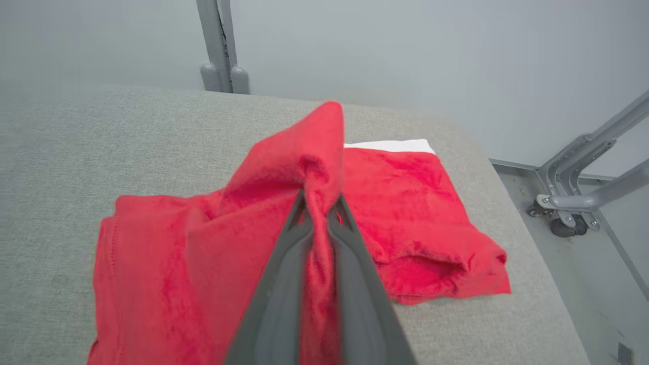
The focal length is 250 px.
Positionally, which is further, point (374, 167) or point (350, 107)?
point (350, 107)

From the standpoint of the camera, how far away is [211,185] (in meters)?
0.235

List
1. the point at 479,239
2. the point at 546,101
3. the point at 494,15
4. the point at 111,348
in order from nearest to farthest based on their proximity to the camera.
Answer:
the point at 111,348
the point at 479,239
the point at 494,15
the point at 546,101

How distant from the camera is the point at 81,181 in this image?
218 millimetres

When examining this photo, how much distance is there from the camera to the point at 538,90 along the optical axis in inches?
23.28

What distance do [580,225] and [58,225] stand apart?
103.8 cm

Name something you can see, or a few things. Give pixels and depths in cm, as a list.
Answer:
- floor [599,284]: 59.6 cm
- small wheel [560,225]: 65.5 cm

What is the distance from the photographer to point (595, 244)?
664 mm

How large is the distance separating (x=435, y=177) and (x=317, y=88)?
44.3cm

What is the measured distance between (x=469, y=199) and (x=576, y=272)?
2.038 feet

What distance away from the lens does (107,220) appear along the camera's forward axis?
171mm

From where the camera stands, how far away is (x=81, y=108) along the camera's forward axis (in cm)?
28.0

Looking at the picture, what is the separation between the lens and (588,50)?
0.509m

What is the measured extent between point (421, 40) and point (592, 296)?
0.749m

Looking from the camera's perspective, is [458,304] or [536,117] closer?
[458,304]

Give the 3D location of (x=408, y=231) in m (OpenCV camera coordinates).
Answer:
(0.062, 0.038, 0.180)

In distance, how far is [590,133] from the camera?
0.652 metres

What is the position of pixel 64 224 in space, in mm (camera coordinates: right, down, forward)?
(-211, 38, 192)
